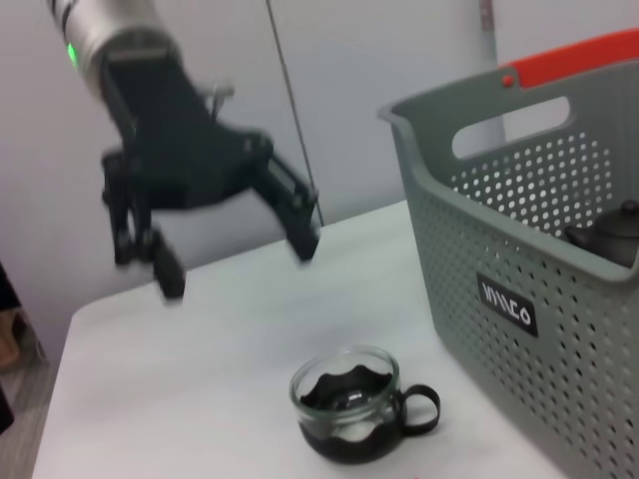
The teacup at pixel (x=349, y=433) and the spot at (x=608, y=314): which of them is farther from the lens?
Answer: the teacup at pixel (x=349, y=433)
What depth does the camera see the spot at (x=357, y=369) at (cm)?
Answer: 44 cm
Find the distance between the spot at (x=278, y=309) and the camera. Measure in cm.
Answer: 62 cm
